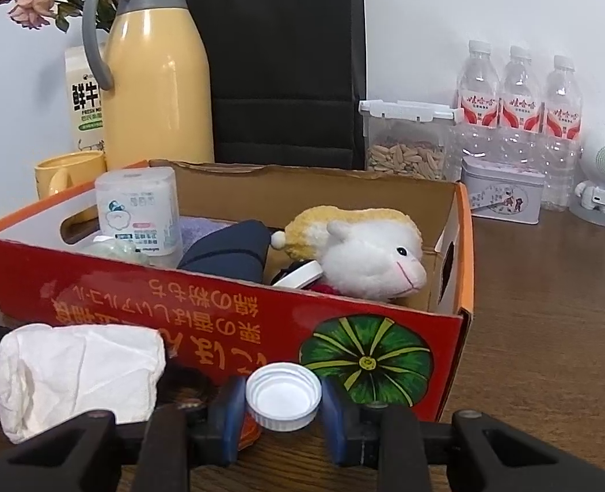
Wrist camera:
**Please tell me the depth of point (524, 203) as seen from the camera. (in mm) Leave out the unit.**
482

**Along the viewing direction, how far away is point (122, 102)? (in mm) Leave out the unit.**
444

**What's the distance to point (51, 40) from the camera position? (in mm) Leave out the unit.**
721

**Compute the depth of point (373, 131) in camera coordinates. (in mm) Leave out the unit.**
516

